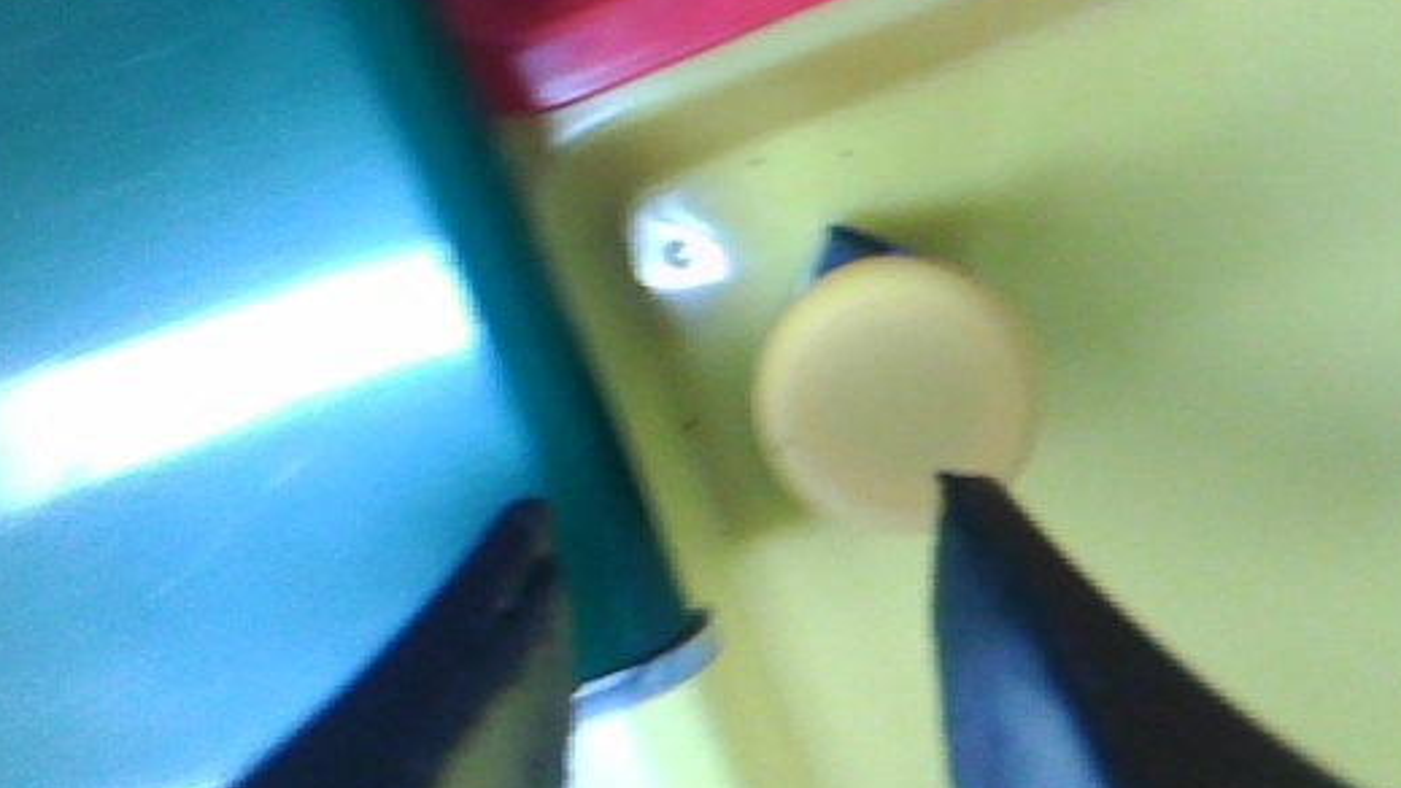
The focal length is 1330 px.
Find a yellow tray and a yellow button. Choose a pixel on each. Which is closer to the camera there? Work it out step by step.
Yellow tray: pixel (1259, 111), depth: about 25.2 cm
Yellow button: pixel (897, 376), depth: about 17.8 cm
Compare the depths: 17.8 < 25.2
Closer: yellow button
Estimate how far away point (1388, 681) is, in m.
0.255
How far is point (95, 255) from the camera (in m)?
0.185
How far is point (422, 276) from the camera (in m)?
0.185
